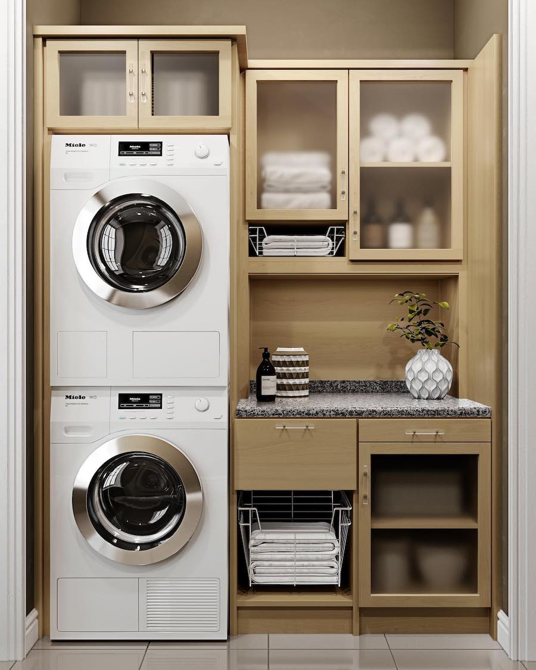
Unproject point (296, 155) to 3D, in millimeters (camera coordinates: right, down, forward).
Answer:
(124, -769, 2525)

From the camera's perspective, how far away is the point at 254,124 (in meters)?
2.51

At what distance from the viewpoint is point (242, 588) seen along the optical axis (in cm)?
238

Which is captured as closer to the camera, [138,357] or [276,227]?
[138,357]

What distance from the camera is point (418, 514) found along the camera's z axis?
229 centimetres

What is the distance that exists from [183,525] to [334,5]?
246cm

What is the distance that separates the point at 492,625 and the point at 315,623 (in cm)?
67

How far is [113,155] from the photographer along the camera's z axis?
220 centimetres

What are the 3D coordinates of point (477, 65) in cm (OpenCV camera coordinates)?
(85, -110, 241)

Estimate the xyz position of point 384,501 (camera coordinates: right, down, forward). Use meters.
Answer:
(0.45, 0.65, 2.29)

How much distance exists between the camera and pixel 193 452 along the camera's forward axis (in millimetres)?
2201

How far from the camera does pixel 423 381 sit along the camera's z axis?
249 centimetres

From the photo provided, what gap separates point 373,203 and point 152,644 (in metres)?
1.96

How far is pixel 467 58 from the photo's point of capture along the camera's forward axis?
8.55 feet

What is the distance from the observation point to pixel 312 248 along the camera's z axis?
101 inches

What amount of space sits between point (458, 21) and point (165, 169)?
164cm

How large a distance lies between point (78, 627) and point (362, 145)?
2230 millimetres

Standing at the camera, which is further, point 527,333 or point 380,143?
point 380,143

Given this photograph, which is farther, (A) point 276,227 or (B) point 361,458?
(A) point 276,227

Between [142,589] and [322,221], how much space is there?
163 cm

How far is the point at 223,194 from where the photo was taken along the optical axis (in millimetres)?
2201
